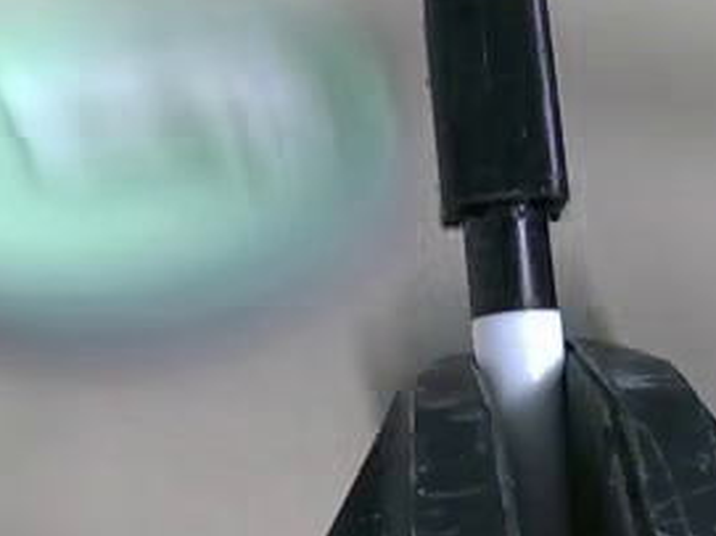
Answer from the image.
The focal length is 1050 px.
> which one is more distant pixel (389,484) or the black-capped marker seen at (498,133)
The black-capped marker seen at (498,133)
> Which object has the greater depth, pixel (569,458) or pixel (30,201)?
Pixel (30,201)
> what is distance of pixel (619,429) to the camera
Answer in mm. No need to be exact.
76 mm
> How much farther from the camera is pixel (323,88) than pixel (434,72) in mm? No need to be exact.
303 mm
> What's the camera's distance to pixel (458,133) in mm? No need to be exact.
103 mm
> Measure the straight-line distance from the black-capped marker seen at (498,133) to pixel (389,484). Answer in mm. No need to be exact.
42 mm
